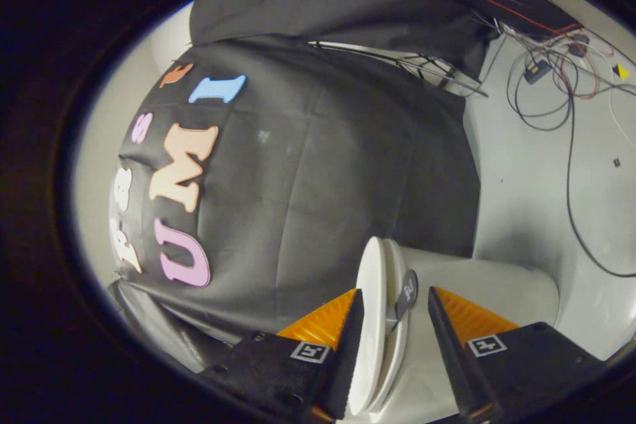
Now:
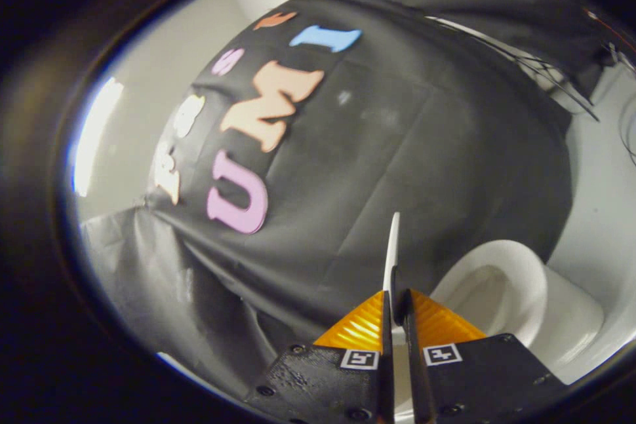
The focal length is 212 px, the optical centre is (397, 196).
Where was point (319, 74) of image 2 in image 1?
[215, 129]
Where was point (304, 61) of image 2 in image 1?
[201, 118]
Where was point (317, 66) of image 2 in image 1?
[212, 121]
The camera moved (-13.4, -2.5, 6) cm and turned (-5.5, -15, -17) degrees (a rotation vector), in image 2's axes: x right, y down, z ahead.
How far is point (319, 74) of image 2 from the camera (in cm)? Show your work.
Match in image 1: (215, 129)
Lens distortion: too large to triangulate
Depth ≈ 59.5 cm
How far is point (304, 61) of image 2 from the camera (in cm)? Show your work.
Match in image 1: (201, 118)
Lens distortion: too large to triangulate
Depth ≈ 59.0 cm
